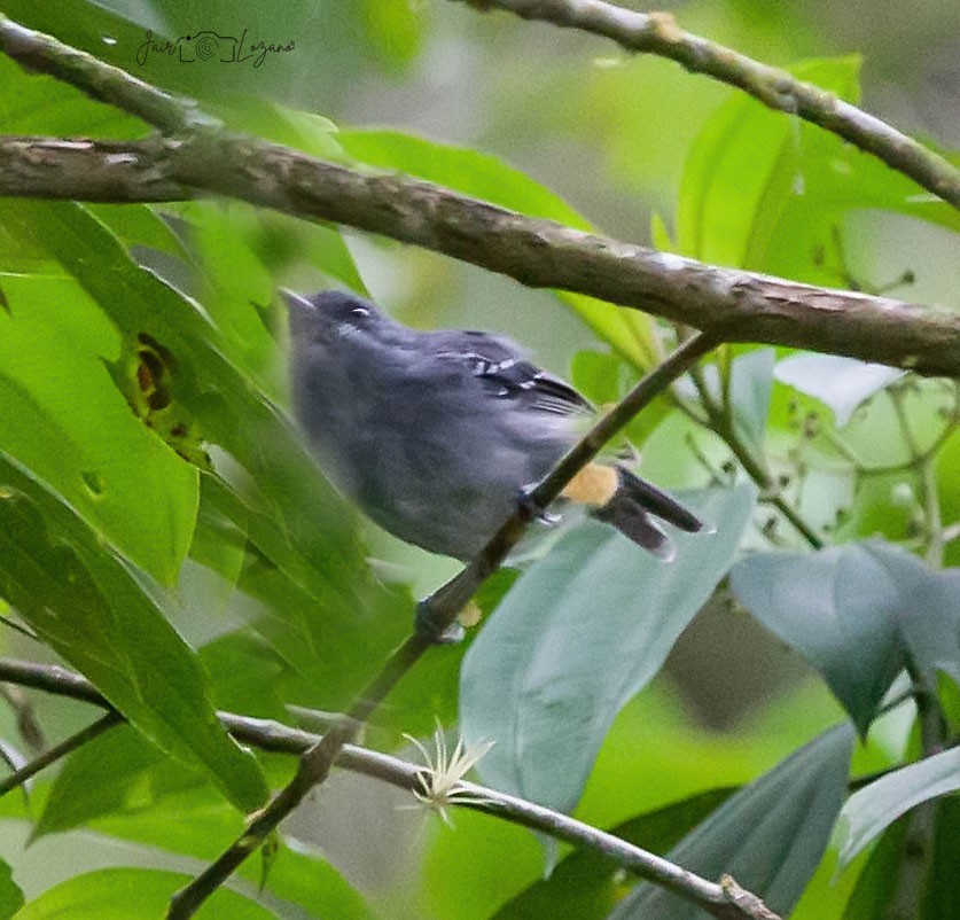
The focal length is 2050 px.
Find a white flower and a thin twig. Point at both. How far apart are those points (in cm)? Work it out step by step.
White flower: pixel (447, 773), depth ~ 46.4 cm
Thin twig: pixel (438, 622), depth ~ 45.5 cm
Gap in the image plane ~ 3.5 cm
Depth gap = 46.4 - 45.5 = 0.9 cm
Straight-line distance = sqrt(gap in the image plane**2 + depth gap**2) = sqrt(3.5**2 + 0.9**2) = 3.6 cm
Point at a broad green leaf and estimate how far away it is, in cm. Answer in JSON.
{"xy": [584, 646], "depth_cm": 53.7}
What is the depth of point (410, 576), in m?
0.508
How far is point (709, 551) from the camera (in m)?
0.553
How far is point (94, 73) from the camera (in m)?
0.425
